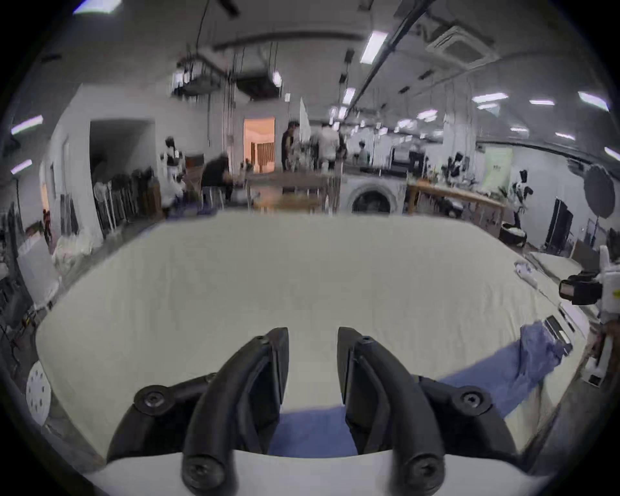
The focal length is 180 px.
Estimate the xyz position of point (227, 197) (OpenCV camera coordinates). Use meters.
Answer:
(-1.627, -0.993, 3.276)

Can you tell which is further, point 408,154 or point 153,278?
point 408,154

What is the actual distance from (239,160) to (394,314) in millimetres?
6765

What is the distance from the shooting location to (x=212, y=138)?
4.632 metres

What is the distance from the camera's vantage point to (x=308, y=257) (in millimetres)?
557

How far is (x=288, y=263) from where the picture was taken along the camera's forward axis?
20.60 inches

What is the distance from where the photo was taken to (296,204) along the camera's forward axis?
1.782 meters

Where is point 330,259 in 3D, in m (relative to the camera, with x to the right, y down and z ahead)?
(0.060, 0.033, 0.550)

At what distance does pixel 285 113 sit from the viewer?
16.399ft

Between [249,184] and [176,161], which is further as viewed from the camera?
[176,161]

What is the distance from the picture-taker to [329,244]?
64.2 cm

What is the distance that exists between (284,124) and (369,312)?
6488 millimetres

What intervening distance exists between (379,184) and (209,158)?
5.710m

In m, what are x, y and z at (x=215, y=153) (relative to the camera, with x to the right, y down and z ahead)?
(-3.022, -3.028, 4.859)

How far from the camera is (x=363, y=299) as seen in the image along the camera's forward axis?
0.397 metres

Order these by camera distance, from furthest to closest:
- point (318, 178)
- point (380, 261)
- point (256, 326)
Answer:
point (318, 178) → point (380, 261) → point (256, 326)

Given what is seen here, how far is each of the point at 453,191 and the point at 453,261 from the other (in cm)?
141.0

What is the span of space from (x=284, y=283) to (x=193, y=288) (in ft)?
0.749

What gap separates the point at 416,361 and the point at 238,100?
743.3cm

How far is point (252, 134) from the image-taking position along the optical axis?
545.1 centimetres

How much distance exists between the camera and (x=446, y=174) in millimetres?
3879

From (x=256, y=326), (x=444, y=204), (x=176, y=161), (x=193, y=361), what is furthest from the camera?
(x=444, y=204)

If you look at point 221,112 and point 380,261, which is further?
point 221,112
